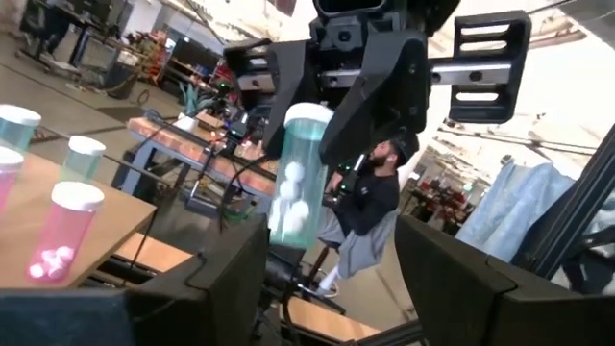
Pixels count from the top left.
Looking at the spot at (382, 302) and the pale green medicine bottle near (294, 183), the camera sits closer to the pale green medicine bottle near (294, 183).
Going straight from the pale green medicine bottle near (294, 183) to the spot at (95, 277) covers 38 centimetres.
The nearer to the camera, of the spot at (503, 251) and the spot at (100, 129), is the spot at (503, 251).
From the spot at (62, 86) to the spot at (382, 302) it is 455 centimetres.
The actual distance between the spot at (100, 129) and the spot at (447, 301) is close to 392 centimetres.
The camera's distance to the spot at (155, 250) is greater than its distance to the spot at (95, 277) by 13 centimetres.
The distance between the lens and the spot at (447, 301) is 8 centimetres.
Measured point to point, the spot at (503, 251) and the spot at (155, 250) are 275 centimetres apart.
